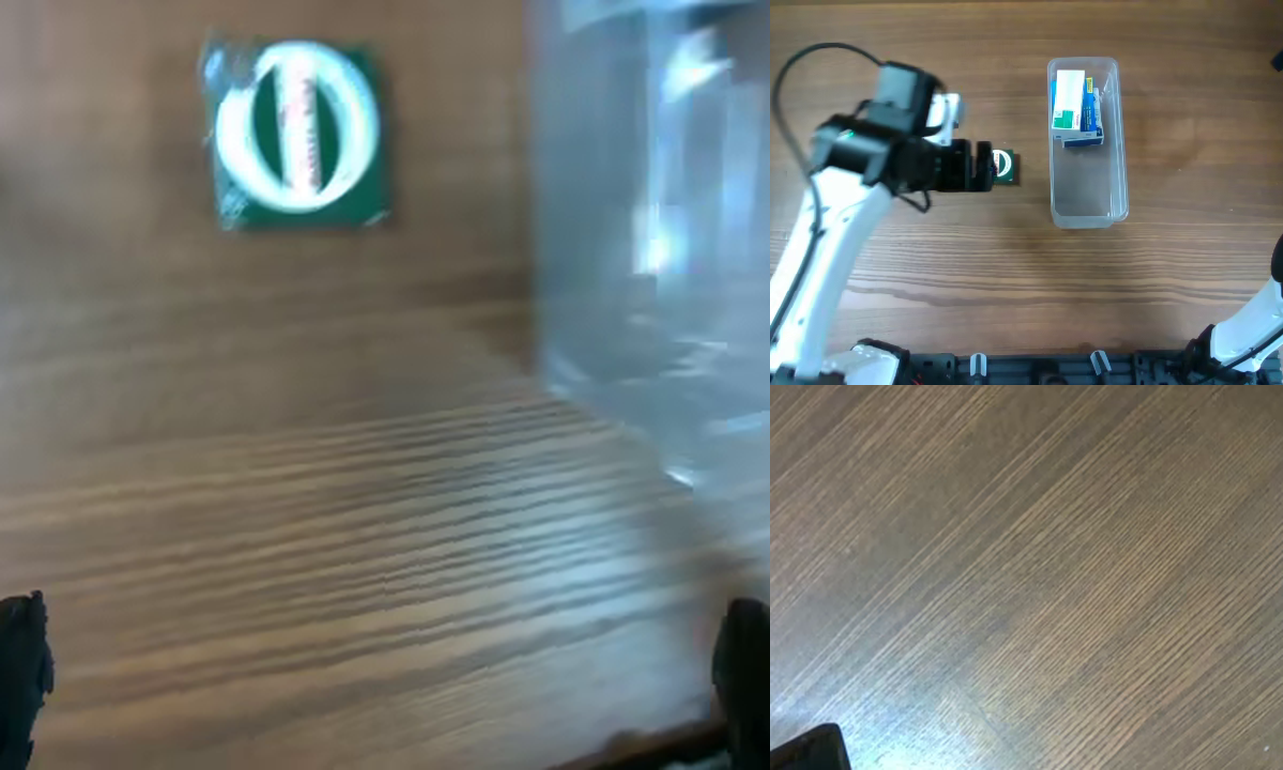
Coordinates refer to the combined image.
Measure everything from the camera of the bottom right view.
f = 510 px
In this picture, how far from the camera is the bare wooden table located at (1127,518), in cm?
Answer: around 29.7cm
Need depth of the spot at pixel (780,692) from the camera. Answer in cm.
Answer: around 35.3cm
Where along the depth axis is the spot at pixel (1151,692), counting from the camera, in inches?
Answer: around 11.7in
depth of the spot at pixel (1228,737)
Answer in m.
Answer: around 0.288m
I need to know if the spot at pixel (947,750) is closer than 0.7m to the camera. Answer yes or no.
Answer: yes
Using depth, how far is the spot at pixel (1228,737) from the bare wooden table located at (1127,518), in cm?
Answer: around 14.2cm
